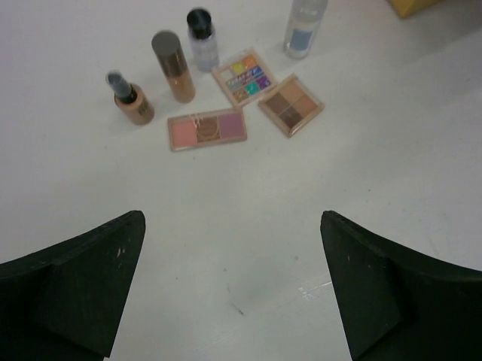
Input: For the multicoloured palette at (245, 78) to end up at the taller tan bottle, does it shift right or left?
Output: left
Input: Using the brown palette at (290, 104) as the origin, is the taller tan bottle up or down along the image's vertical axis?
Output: up
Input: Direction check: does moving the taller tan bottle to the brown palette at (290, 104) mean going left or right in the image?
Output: right
